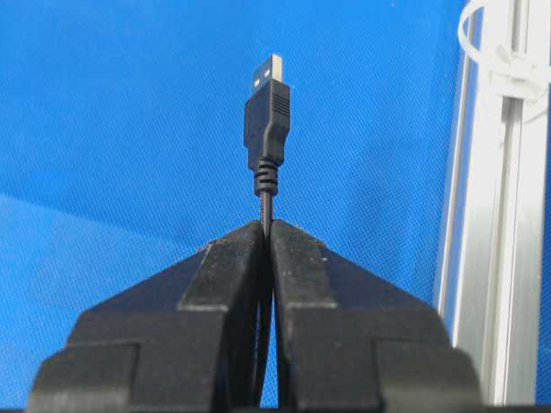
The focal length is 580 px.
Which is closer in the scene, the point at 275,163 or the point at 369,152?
the point at 275,163

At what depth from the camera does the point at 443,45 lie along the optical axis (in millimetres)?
312

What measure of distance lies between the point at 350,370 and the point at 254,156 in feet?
0.342

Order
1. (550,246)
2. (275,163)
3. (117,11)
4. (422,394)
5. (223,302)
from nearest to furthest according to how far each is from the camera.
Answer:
(422,394)
(223,302)
(275,163)
(550,246)
(117,11)

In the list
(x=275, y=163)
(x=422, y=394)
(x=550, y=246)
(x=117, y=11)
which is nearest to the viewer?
(x=422, y=394)

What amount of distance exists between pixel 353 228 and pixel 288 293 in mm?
188

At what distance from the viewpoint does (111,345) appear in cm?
7.3

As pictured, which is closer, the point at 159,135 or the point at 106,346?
the point at 106,346

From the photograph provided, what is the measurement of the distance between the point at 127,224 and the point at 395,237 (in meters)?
0.130

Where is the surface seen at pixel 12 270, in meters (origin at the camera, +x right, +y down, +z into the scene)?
(-0.125, 0.031, 0.275)

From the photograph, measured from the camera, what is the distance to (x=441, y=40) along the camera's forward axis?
1.028 feet

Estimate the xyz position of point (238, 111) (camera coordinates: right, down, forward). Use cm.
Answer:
(-1.9, -5.0, 30.4)

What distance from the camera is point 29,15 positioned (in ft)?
1.092

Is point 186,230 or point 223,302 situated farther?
point 186,230

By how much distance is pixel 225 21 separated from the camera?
0.325 metres

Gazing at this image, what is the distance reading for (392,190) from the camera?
28.4cm

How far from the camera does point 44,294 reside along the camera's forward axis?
270 millimetres

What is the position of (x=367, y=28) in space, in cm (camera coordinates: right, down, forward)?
(5.0, -9.7, 31.7)

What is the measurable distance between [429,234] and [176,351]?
0.220 metres

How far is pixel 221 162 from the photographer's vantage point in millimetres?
293

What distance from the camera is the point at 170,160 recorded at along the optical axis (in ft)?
0.971

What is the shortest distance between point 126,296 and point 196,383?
0.027 metres

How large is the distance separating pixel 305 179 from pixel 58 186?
4.92 inches
